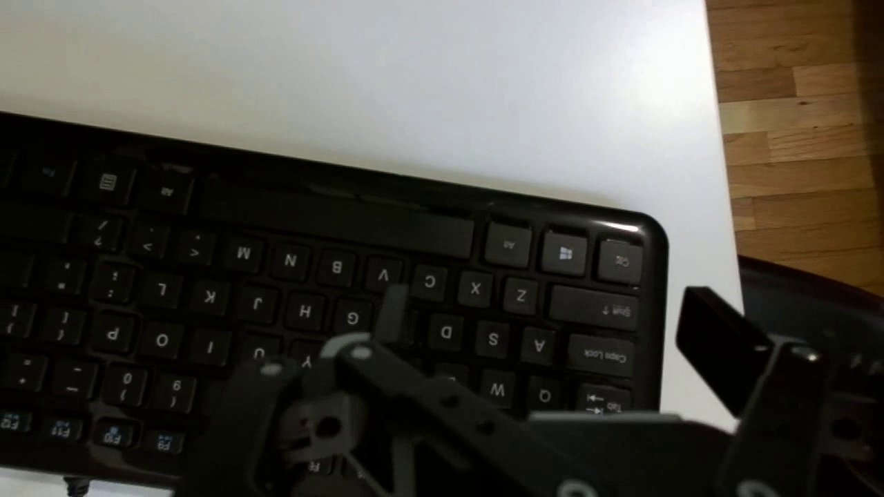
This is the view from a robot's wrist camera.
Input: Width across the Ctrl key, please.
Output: about 1.9cm
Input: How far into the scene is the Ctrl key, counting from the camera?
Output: about 21.0cm
